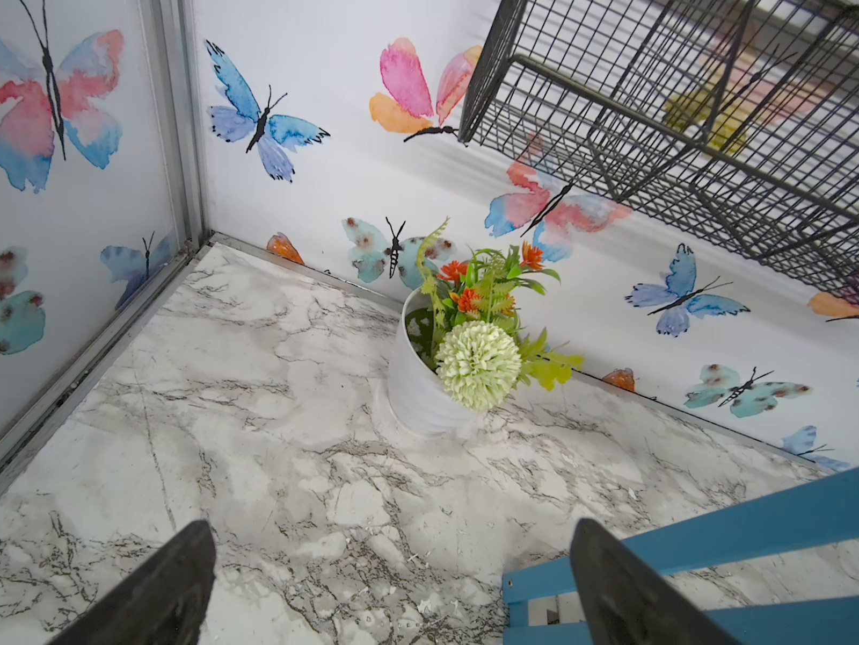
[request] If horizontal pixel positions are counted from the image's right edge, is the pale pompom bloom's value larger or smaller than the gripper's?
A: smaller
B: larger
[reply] A
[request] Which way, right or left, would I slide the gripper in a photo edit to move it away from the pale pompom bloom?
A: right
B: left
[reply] B
